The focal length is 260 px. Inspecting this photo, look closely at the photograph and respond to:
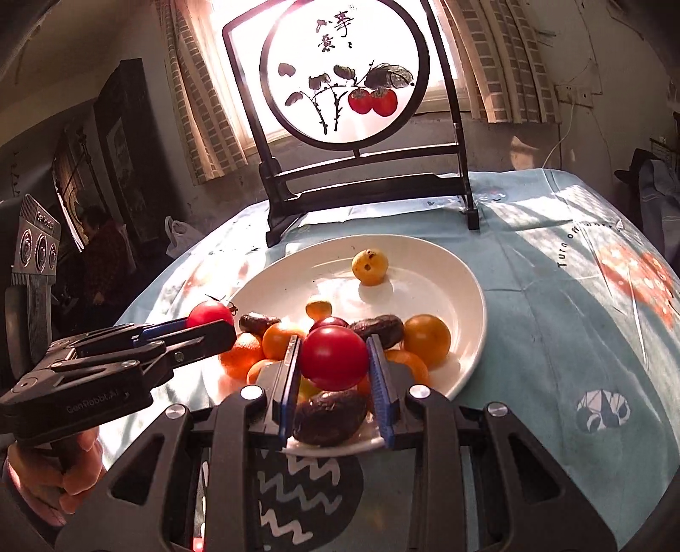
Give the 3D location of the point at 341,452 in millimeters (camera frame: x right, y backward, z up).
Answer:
(3, -119, -95)

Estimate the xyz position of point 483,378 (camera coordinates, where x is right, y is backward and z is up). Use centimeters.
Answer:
(10.9, -16.1, -7.5)

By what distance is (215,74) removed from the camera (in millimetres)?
843

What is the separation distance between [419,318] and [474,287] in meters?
0.062

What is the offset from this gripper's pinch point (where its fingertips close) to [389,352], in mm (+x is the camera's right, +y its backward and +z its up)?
(32, -26, -10)

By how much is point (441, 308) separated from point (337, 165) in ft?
1.000

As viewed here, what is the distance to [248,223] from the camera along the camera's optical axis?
0.599 meters

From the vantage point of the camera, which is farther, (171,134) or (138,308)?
(171,134)

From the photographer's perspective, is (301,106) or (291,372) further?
(301,106)

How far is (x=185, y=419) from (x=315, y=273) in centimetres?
26.6

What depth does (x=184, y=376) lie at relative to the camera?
0.785 ft

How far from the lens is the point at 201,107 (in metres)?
0.894

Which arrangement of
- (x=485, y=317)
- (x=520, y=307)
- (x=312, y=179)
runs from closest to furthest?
(x=485, y=317) → (x=520, y=307) → (x=312, y=179)

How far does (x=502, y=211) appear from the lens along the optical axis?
33.2cm

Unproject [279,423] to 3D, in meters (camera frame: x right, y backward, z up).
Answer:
(-0.017, -0.071, -0.045)

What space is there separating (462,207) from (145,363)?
45.3 centimetres

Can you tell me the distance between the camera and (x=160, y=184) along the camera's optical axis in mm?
1301

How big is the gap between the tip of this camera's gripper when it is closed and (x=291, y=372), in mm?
40

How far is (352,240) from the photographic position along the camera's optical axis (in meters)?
0.326

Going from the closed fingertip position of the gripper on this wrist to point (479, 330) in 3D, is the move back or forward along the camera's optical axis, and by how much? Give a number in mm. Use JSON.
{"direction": "forward", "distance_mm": 32}

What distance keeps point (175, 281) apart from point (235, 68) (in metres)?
0.413

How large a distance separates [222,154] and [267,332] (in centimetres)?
113.4

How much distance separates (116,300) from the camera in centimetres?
136.8

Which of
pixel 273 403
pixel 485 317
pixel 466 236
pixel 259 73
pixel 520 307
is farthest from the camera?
pixel 259 73

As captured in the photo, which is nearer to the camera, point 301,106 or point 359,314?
point 359,314

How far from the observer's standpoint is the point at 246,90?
1.201 feet

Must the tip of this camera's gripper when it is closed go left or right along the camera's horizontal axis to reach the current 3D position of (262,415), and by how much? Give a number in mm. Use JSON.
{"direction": "left", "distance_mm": 24}
